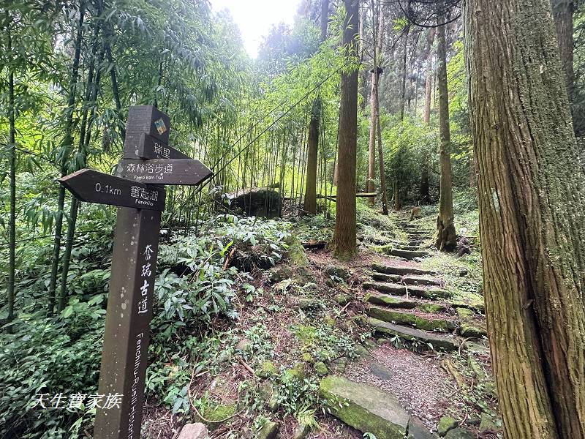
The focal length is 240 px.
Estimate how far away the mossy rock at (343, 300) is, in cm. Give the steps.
Edges: (333, 299), (352, 299)
Real span ≈ 25.8 cm
Span in the image = 352 − 333 = 19 px
Distance = focal length × real span ÷ span in the image = 240 × 25.8 ÷ 19 = 325.9 cm
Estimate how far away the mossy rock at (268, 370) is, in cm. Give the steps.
Edges: (257, 369), (277, 369)
Real span ≈ 16.3 cm
Span in the image = 277 − 257 = 20 px
Distance = focal length × real span ÷ span in the image = 240 × 16.3 ÷ 20 = 195.6 cm
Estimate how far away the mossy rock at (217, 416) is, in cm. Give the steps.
Edges: (197, 413), (237, 413)
Real span ≈ 28.1 cm
Span in the image = 237 − 197 = 40 px
Distance = focal length × real span ÷ span in the image = 240 × 28.1 ÷ 40 = 168.6 cm
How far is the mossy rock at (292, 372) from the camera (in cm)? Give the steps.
Edges: (283, 373), (305, 373)
Real span ≈ 18.1 cm
Span in the image = 305 − 283 = 22 px
Distance = focal length × real span ÷ span in the image = 240 × 18.1 ÷ 22 = 197.5 cm
